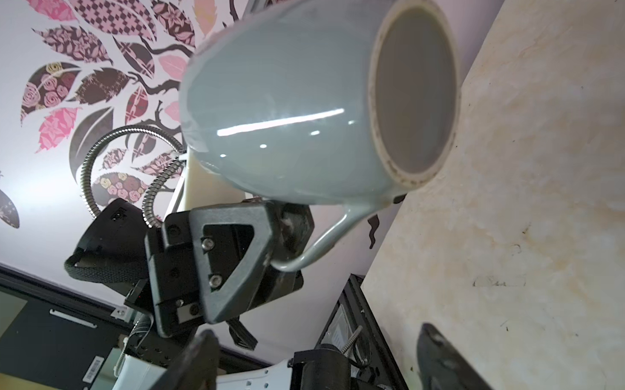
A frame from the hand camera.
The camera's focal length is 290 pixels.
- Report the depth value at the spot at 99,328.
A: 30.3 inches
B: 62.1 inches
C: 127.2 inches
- A
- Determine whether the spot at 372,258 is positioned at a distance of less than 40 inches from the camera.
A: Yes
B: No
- A
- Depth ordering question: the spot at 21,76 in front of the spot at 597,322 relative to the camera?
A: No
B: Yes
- A
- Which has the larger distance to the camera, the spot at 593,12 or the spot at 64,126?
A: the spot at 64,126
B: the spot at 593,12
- A
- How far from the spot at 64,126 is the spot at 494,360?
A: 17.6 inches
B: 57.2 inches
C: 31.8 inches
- C
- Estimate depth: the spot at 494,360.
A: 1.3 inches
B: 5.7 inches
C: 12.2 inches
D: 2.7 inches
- C
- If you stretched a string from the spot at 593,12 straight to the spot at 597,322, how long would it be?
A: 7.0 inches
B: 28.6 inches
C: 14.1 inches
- C
